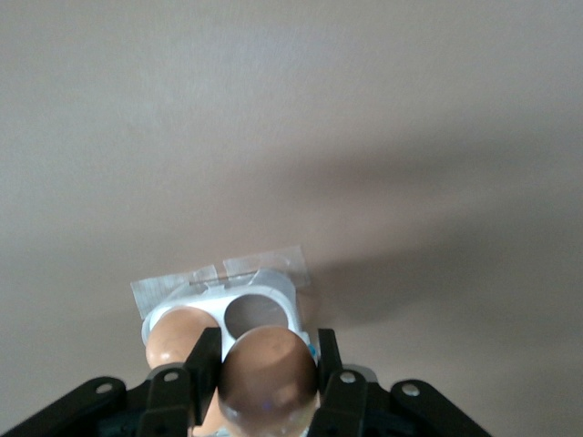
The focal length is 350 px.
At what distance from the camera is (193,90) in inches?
8.81

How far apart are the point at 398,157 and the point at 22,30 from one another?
25.2 centimetres

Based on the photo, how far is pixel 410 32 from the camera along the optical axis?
206 millimetres

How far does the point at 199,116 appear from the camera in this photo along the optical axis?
22.7 cm

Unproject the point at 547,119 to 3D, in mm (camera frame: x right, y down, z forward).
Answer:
(154, -61, 212)

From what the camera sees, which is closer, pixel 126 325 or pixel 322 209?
pixel 322 209

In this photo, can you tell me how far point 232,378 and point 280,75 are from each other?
0.173 meters

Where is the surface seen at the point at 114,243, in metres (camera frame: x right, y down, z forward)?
(-0.130, 0.017, 0.254)

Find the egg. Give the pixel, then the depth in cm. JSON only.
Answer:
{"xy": [267, 369], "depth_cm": 13.2}

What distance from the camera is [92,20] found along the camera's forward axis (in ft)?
0.714

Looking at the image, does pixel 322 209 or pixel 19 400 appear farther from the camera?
pixel 19 400

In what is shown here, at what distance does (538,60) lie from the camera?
20.4 cm

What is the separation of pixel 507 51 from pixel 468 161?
0.216 ft

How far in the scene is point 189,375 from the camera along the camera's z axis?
4.66 inches

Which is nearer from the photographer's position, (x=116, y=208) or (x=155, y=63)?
(x=155, y=63)

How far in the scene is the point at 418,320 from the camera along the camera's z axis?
0.251m

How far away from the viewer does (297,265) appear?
24.7 cm

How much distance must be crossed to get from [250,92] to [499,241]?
0.621 ft
